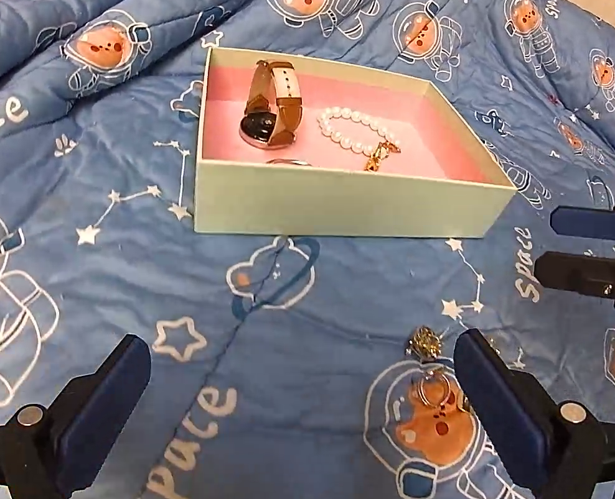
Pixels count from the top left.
The depth at the blue space quilt located at x=54, y=181 is 18.2 cm.
From the lens, the spot at pixel x=281, y=417 is about 14.7 cm away.
The blue space quilt located at x=54, y=181 and the spot at pixel x=64, y=322 are 9.3 cm apart.
